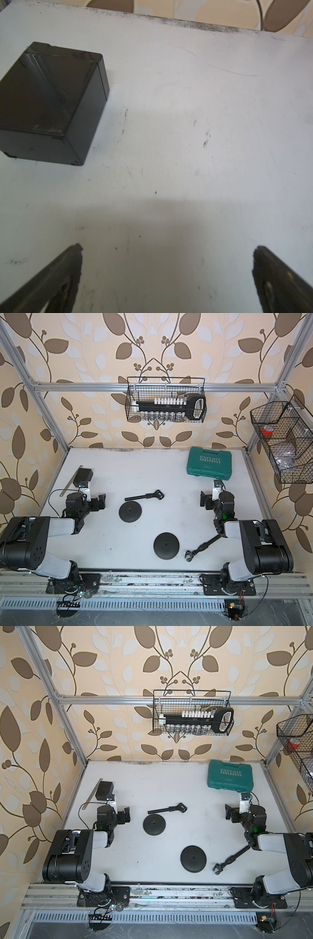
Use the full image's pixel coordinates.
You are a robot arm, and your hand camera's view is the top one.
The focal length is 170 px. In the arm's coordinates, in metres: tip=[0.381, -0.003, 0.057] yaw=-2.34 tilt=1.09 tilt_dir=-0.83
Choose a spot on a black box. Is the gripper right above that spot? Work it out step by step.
Black box: at (40, 103)
Going straight down, the gripper lands at: (161, 264)
Offset right in the image ≈ -0.104 m
Offset up in the image ≈ 0.101 m
Image right, in the arm's axes = (cos(yaw), sin(yaw)) = (cos(-2.34), sin(-2.34)) = (-0.696, -0.718)
Image up, in the arm's axes = (-sin(yaw), cos(yaw)) = (0.718, -0.696)
Move = offset right × image right + offset up × image up = -0.104 × (-0.696, -0.718) + 0.101 × (0.718, -0.696) = (0.145, 0.004) m
New position = tip + move = (0.381, -0.003) + (0.145, 0.004) = (0.526, 0.001) m
Length of the move = √(0.145² + 0.004²) = 0.145 m
Lined up (within 0.02 m)? 0.145 ≥ 0.02, so no
